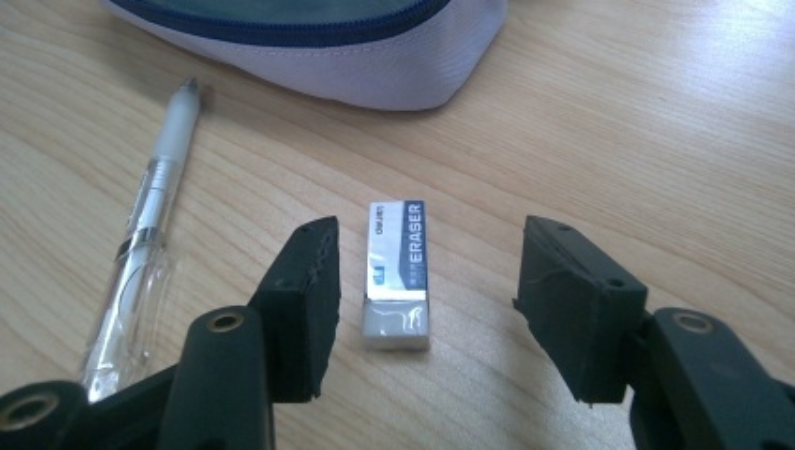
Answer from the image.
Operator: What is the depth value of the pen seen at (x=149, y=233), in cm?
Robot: Roughly 13.1 cm.
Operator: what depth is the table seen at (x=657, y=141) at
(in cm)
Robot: The camera is 14.7 cm from the table seen at (x=657, y=141).
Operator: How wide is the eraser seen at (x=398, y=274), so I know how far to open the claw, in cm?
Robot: It measures about 1.7 cm.
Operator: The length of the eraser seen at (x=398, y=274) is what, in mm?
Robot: That's around 43 mm.
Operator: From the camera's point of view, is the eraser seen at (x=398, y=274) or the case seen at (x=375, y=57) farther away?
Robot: The case, I'd say.
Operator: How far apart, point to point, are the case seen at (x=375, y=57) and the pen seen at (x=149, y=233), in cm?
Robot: Estimated: 9.4 cm.
